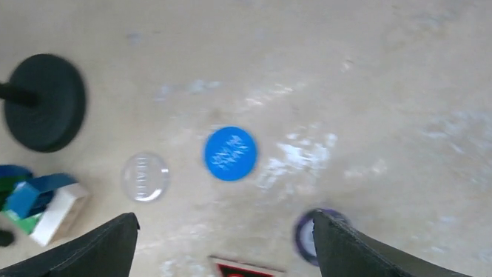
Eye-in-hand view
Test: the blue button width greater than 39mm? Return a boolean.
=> True
